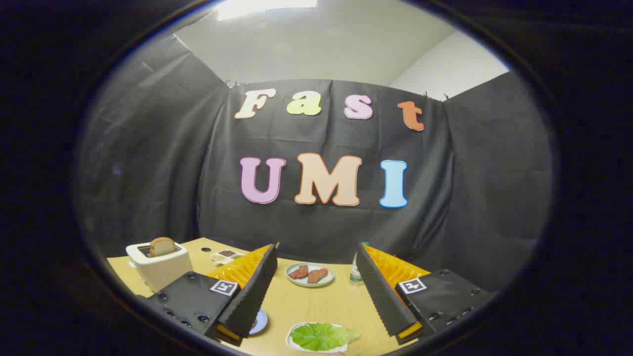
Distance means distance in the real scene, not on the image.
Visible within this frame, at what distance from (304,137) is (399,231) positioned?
85.5 centimetres

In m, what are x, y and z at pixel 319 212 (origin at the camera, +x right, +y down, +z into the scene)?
(-0.012, 0.182, 0.891)

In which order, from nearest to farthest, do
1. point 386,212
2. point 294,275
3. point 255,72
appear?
1. point 294,275
2. point 386,212
3. point 255,72

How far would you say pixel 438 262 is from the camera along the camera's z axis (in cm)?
75.1

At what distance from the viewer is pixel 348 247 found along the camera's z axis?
854 millimetres

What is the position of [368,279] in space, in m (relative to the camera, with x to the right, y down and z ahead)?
(0.037, 0.084, 0.101)

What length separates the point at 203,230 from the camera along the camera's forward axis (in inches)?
34.84

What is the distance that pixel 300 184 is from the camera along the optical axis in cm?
91.8

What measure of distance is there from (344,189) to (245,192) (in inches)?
23.82

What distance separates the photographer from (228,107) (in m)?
1.017

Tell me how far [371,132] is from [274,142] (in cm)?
60.8

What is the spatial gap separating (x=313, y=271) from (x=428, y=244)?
0.761 meters

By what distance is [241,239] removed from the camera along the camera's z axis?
2.976 ft

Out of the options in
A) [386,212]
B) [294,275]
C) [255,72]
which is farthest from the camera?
[255,72]

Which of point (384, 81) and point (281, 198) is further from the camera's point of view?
point (384, 81)

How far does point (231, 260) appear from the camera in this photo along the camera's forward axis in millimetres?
595

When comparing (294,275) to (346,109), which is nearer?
(294,275)

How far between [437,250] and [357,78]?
2496mm

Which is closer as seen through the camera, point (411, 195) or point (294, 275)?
point (294, 275)

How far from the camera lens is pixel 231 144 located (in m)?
0.981

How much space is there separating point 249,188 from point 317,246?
0.574 metres

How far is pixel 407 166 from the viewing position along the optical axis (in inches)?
35.08

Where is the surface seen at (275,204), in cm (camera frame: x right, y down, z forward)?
(-26.6, 13.8, 91.5)
